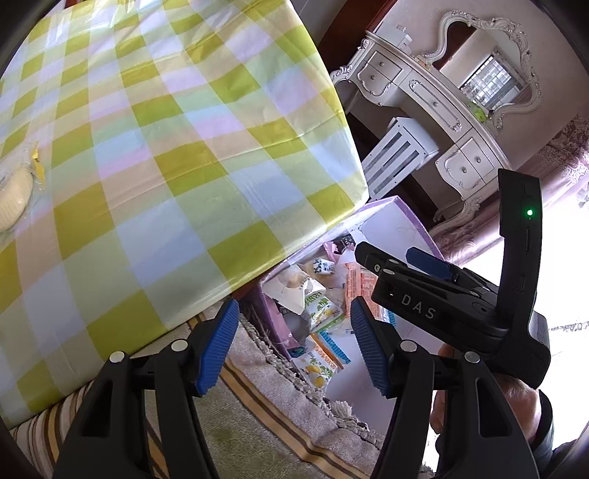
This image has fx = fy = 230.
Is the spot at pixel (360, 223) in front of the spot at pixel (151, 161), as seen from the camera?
no
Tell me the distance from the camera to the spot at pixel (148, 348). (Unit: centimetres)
approx. 11.7 cm
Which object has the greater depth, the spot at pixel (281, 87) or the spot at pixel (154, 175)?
the spot at pixel (281, 87)
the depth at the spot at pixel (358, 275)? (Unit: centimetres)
approx. 30.4 cm
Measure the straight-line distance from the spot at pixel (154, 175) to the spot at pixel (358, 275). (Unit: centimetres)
approx. 27.4 cm
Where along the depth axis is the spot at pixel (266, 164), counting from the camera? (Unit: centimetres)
approx. 22.4 cm
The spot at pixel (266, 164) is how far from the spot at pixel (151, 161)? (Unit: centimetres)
approx. 11.8 cm
